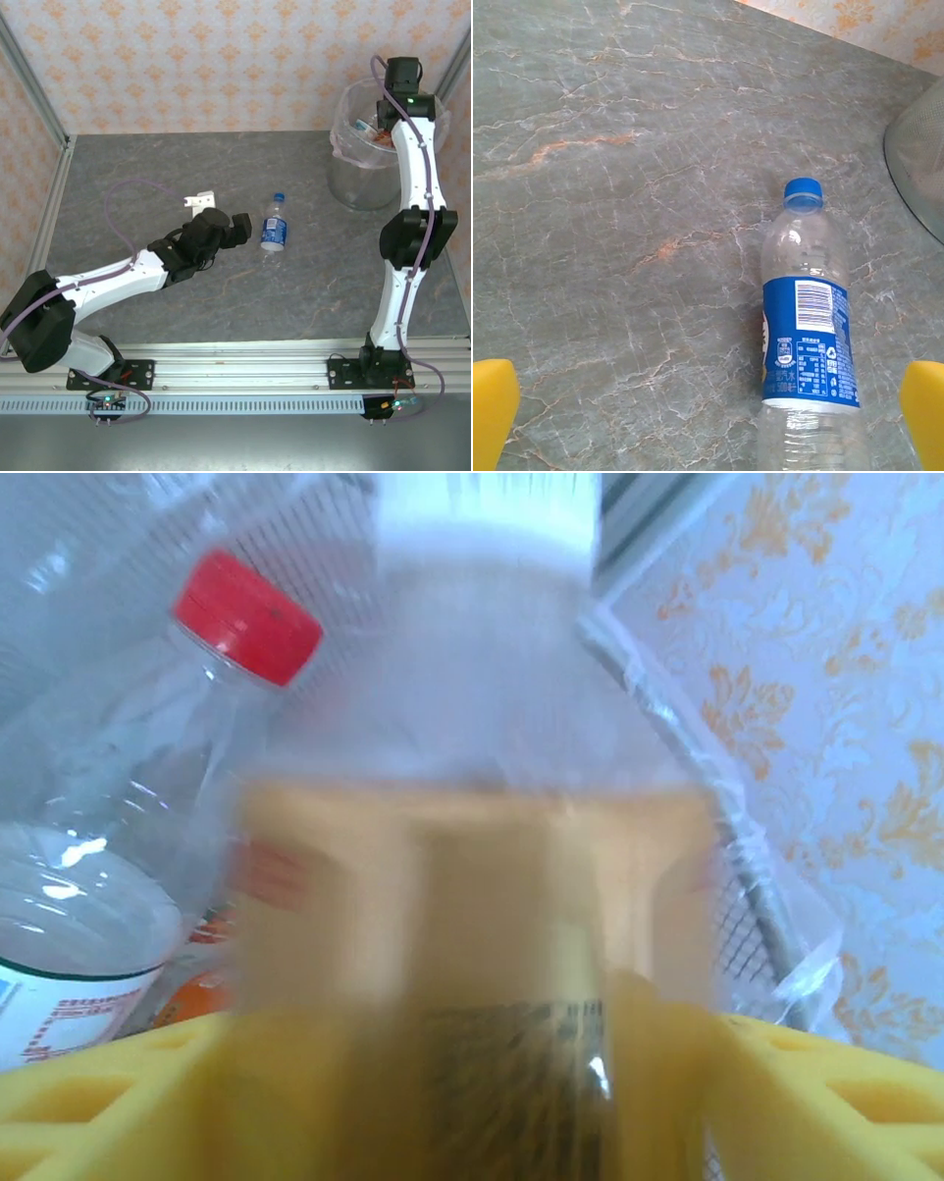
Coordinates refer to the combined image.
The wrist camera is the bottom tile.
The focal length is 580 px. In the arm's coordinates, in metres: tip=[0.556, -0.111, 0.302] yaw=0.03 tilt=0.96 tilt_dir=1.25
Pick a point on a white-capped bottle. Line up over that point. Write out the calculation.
White-capped bottle: at (472, 842)
Where the gripper would land: (480, 1039)
Error right in the picture ≈ -0.014 m
Error up in the picture ≈ 0.022 m
Picture right, in the arm's axes = (cos(yaw), sin(yaw)) = (cos(0.03), sin(0.03)) = (1.000, 0.030)
Picture up, in the arm's axes = (-sin(yaw), cos(yaw)) = (-0.030, 1.000)
Move = error right · picture right + error up · picture up = -0.014 · (1.000, 0.030) + 0.022 · (-0.030, 1.000) = (-0.015, 0.022) m
New position = tip + move = (0.556, -0.111) + (-0.015, 0.022) = (0.541, -0.089) m
Length of the move = √((-0.015)² + 0.022²) = 0.027 m
Lined up before the move (within 0.02 m)? 0.027 ≥ 0.02, so no
